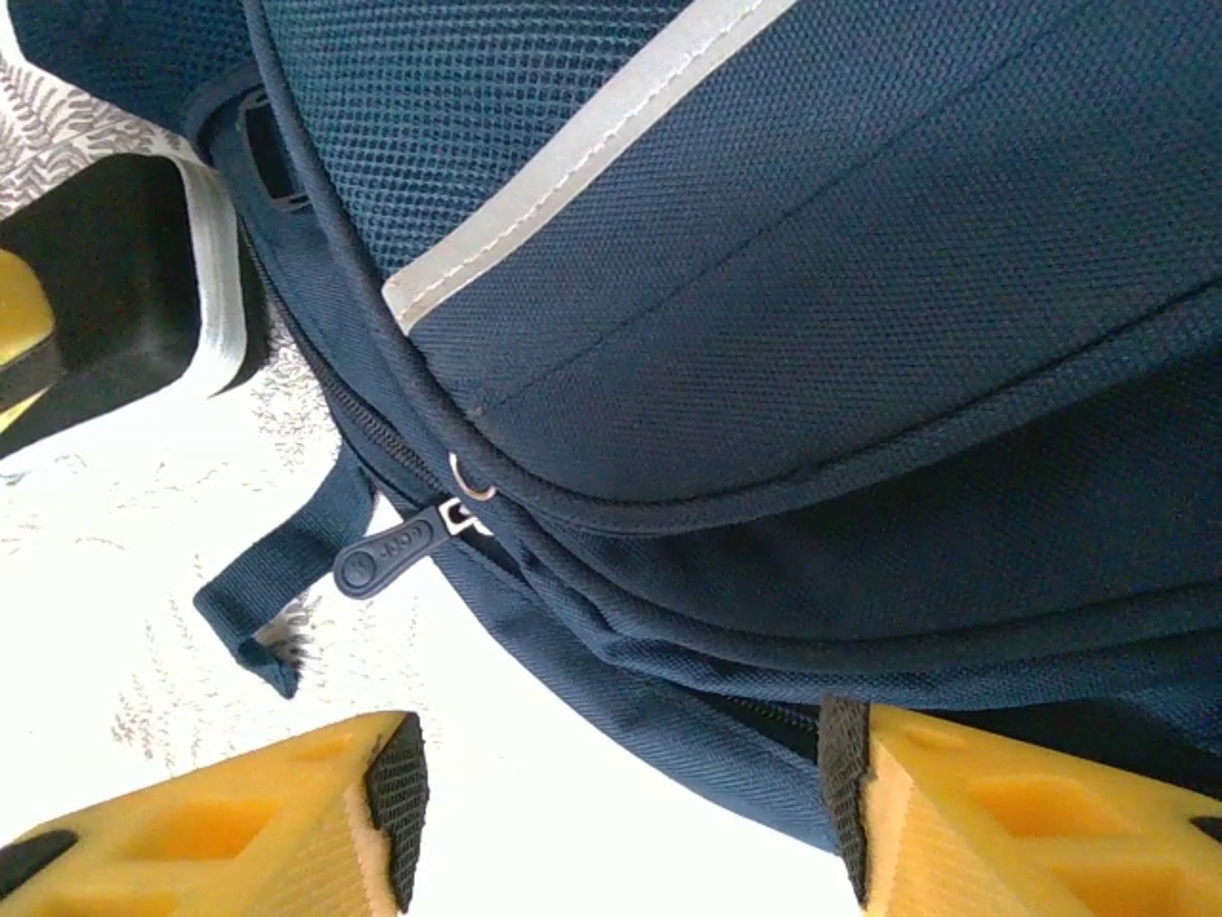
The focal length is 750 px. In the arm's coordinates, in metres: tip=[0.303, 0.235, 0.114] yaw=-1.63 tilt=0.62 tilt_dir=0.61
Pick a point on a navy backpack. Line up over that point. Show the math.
Navy backpack: pixel (766, 342)
Spot straight below the gripper: (719, 665)
Gap right in the picture ≈ 0.015 m
Gap up in the picture ≈ 0.052 m
Picture right, in the arm's axes = (cos(yaw), sin(yaw)) = (cos(-1.63), sin(-1.63)) = (-0.059, -0.998)
Picture up, in the arm's axes = (-sin(yaw), cos(yaw)) = (0.998, -0.059)
Move = gap right · picture right + gap up · picture up = 0.015 · (-0.059, -0.998) + 0.052 · (0.998, -0.059) = (0.051, -0.018) m
Goal = tip + move = (0.303, 0.235) + (0.051, -0.018) = (0.354, 0.217) m
Length of the move = √(0.051² + (-0.018)²) = 0.054 m
Lined up to begin with (within 0.02 m)? 0.054 ≥ 0.02, so no
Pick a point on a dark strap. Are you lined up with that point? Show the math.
Dark strap: pixel (291, 558)
Spot straight below the gripper: (719, 665)
Gap right in the picture ≈ -0.148 m
Gap up in the picture ≈ 0.011 m
Picture right, in the arm's axes = (cos(yaw), sin(yaw)) = (cos(-1.63), sin(-1.63)) = (-0.059, -0.998)
Picture up, in the arm's axes = (-sin(yaw), cos(yaw)) = (0.998, -0.059)
Move = gap right · picture right + gap up · picture up = -0.148 · (-0.059, -0.998) + 0.011 · (0.998, -0.059) = (0.020, 0.147) m
Goal = tip + move = (0.303, 0.235) + (0.020, 0.147) = (0.323, 0.382) m
Length of the move = √(0.020² + 0.147²) = 0.148 m
Lined up (within 0.02 m)? 0.148 ≥ 0.02, so no
